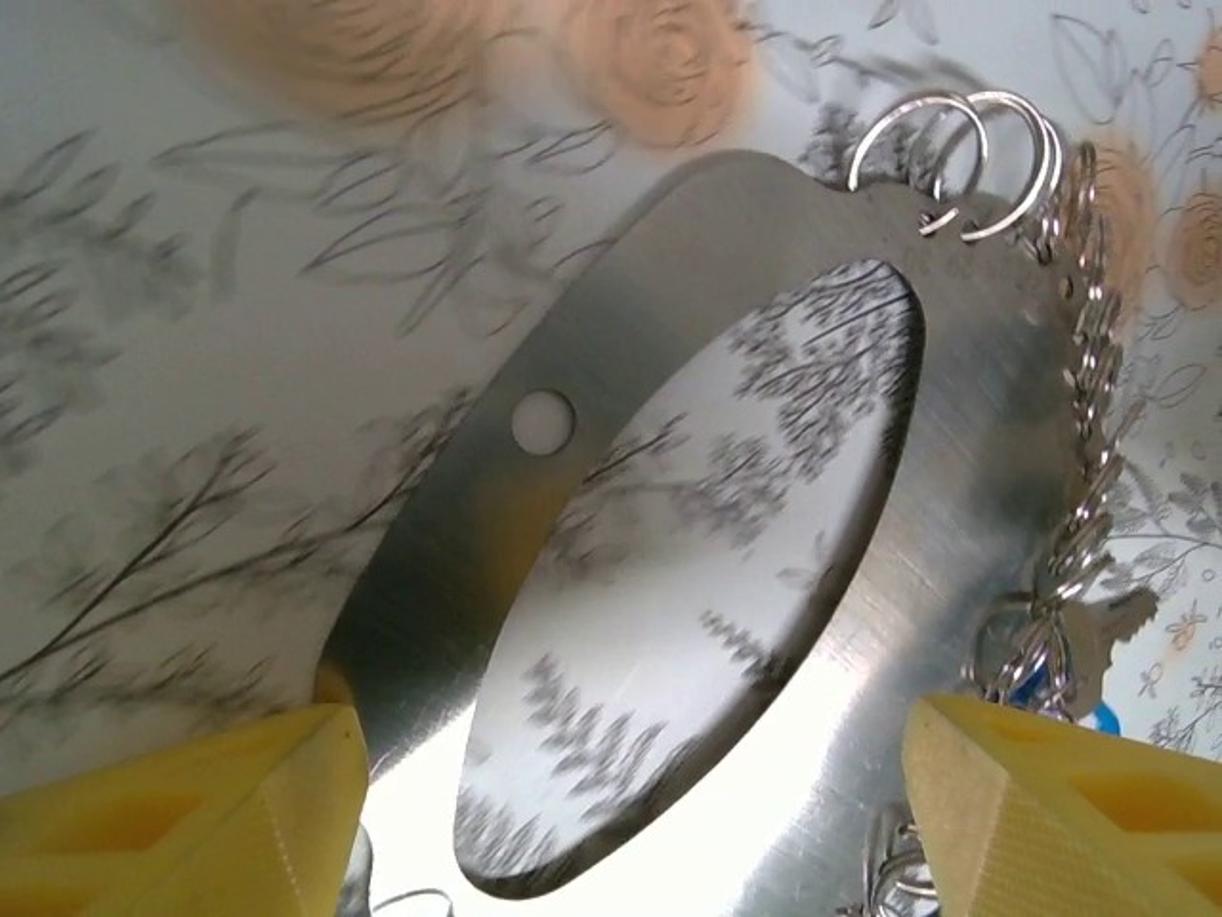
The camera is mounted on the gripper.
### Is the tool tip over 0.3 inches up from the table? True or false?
true

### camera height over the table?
It's 3.7 inches up.

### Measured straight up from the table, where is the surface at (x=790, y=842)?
It's 0.0 inches up.

